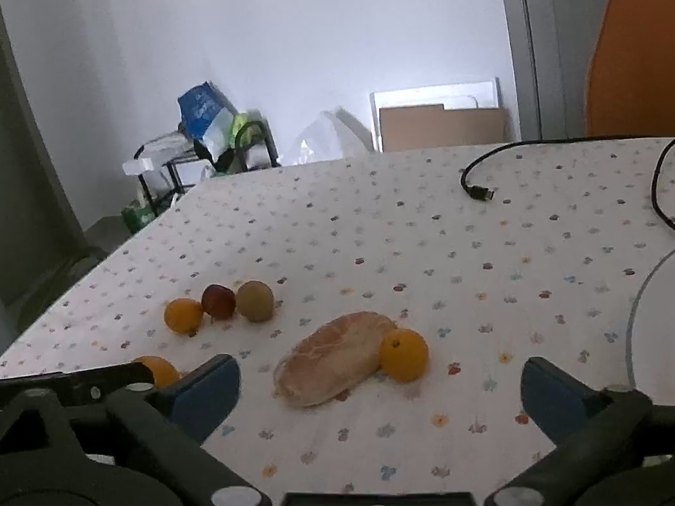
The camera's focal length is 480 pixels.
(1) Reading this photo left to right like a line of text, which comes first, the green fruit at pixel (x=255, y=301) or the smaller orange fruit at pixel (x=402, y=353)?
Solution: The green fruit
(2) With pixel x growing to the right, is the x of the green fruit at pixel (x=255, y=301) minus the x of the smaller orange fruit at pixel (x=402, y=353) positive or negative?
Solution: Negative
